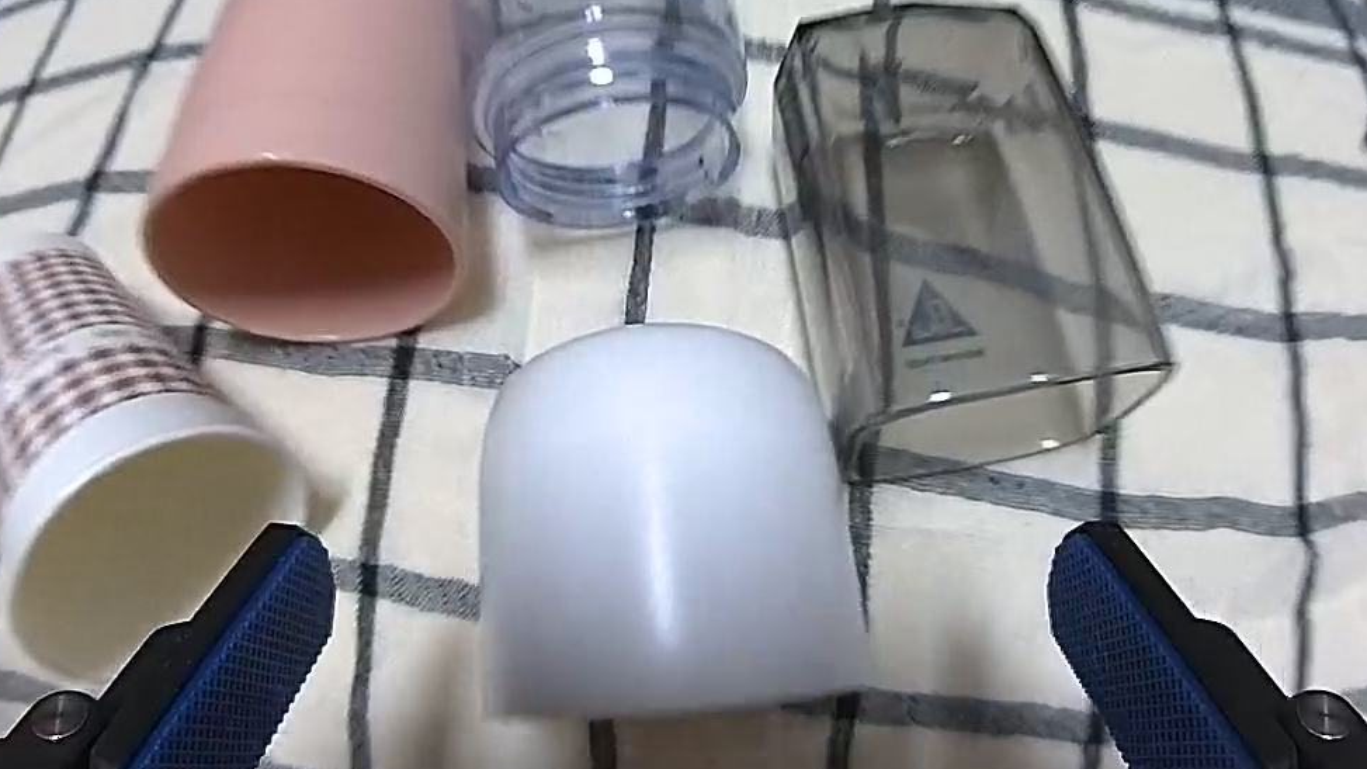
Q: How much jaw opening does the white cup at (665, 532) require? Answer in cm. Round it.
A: around 6 centimeters
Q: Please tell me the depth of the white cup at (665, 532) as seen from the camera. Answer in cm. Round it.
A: around 13 centimeters
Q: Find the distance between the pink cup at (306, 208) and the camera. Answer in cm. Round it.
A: around 20 centimeters
